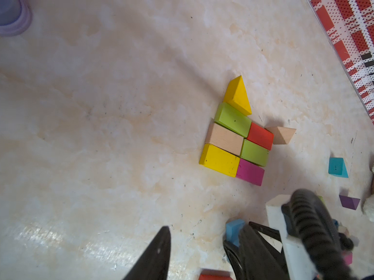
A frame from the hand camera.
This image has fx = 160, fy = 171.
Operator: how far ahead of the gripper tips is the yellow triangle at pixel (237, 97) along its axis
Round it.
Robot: 7 in
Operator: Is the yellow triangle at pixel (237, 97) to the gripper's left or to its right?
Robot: Right
